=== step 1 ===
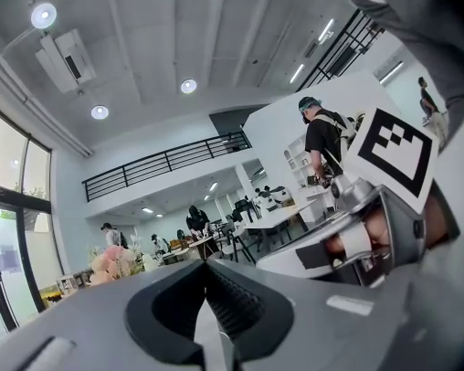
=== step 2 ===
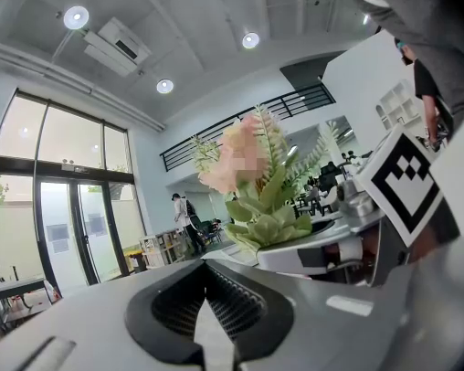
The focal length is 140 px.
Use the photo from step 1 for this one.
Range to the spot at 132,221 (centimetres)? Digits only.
537
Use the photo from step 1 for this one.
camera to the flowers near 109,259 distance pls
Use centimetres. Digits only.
18
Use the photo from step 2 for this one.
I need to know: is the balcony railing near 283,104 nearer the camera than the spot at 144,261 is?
No
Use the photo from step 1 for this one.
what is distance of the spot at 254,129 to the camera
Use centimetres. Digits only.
457
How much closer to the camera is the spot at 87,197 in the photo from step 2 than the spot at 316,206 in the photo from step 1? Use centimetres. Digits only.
104
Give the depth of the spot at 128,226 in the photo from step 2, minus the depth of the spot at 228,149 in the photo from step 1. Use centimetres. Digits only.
-216
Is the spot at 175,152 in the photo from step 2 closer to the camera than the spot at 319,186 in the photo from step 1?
No
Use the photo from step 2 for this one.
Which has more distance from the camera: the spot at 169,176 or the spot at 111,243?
spot at 169,176
